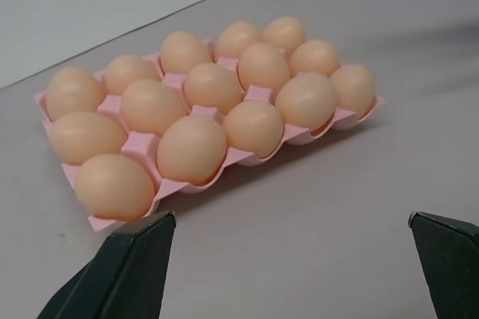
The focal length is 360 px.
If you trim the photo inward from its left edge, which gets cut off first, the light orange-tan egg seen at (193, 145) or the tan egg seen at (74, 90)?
the tan egg

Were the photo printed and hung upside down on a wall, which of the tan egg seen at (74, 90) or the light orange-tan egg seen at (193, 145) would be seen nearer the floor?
the tan egg

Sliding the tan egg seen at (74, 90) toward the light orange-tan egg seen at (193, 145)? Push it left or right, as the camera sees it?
right

